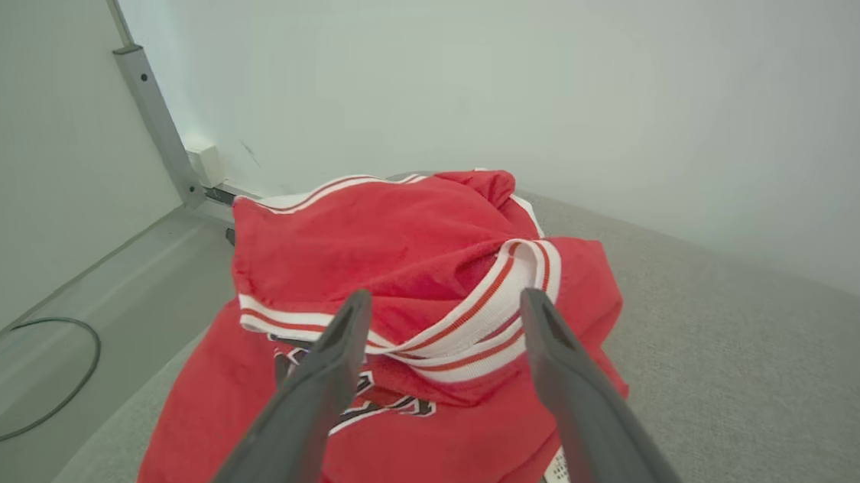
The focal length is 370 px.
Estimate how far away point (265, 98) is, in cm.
67.2
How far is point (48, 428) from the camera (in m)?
0.566
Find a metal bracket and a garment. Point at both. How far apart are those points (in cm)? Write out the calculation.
Metal bracket: at (131, 58), depth ~ 59.8 cm
Garment: at (444, 442), depth ~ 14.8 cm
Gap in the image plane ~ 69.7 cm
Depth gap = 59.8 - 14.8 = 45.0 cm
Total distance = sqrt(gap in the image plane**2 + depth gap**2) = sqrt(69.7**2 + 45.0**2) = 83.0 cm
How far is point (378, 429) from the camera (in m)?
0.150
